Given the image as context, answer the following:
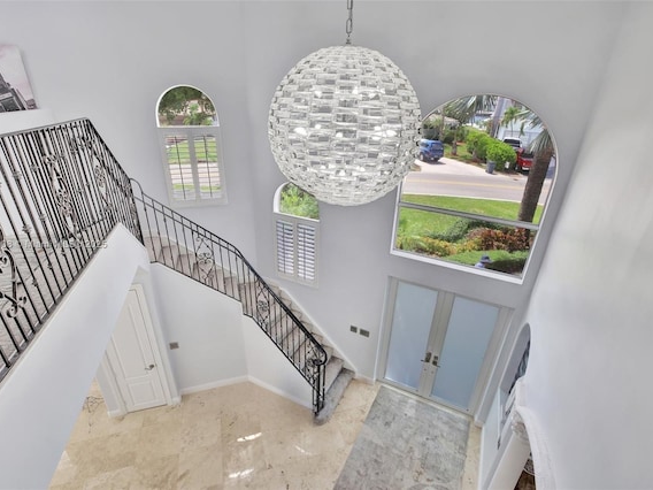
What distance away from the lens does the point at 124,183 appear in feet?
14.5

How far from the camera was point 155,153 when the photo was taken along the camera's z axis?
5348mm

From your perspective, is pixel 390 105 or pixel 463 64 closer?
pixel 390 105

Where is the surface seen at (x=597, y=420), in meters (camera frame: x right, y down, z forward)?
(1.30, 0.84, 1.63)

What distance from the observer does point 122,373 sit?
5024mm

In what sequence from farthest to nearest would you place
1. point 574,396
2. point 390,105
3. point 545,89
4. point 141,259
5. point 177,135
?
point 177,135 > point 141,259 > point 545,89 > point 574,396 > point 390,105

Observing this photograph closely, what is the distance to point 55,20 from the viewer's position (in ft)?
14.5

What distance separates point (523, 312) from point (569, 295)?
6.46ft

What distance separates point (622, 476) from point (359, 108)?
5.87ft

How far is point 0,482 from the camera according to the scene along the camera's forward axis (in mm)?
1551

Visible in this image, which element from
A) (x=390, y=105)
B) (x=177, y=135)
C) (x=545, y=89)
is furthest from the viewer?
(x=177, y=135)

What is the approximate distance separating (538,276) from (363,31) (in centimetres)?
357

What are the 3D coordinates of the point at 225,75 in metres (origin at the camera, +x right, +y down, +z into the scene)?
(-1.54, -2.59, 5.22)

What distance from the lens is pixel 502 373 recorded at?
4727mm

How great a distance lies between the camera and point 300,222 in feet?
18.2

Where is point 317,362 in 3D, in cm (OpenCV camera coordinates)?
(-13, 174, 503)

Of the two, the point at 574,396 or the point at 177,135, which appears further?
the point at 177,135

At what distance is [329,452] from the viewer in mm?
4749

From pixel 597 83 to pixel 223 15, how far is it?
15.5 feet

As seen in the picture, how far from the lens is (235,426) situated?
16.8 ft

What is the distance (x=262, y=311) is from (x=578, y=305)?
4.52 metres

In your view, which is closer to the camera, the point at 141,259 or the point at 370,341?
the point at 141,259

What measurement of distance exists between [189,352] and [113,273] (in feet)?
8.73
